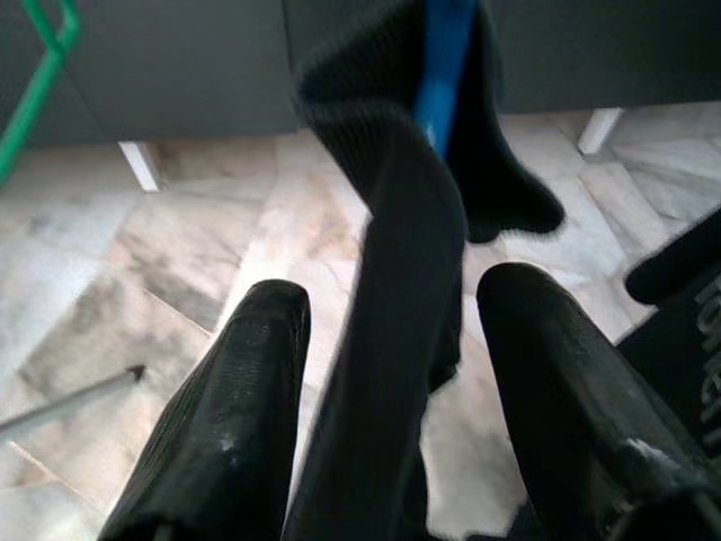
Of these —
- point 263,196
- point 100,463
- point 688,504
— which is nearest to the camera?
point 688,504

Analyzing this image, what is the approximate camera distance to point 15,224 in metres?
1.027

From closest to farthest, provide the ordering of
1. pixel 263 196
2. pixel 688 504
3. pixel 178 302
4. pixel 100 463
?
pixel 688 504
pixel 100 463
pixel 178 302
pixel 263 196

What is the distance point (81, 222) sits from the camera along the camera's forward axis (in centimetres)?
103.0

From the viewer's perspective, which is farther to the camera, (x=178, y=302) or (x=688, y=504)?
(x=178, y=302)

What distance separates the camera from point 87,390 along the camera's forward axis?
2.478ft

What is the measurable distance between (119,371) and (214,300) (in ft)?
0.706

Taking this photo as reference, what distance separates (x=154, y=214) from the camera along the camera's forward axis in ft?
3.426

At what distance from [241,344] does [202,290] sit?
92.8 centimetres

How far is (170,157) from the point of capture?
1.151 metres

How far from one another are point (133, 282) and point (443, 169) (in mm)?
994

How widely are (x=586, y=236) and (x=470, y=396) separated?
1.561ft

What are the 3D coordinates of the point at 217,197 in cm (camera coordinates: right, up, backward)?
(-35.8, 18.0, -107.8)

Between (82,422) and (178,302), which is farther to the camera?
(178,302)

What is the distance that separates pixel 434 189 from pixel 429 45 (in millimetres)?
38

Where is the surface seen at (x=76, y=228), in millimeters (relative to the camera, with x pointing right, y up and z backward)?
(-666, 103, -1022)

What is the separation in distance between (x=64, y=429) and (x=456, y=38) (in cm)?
93.4

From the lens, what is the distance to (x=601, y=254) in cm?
99.2

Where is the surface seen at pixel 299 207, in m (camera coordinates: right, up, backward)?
(-0.161, 0.152, -1.060)

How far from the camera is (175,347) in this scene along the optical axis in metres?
0.873

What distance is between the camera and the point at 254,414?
0.205ft

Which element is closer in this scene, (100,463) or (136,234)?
(100,463)

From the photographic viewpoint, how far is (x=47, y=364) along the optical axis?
2.785 ft
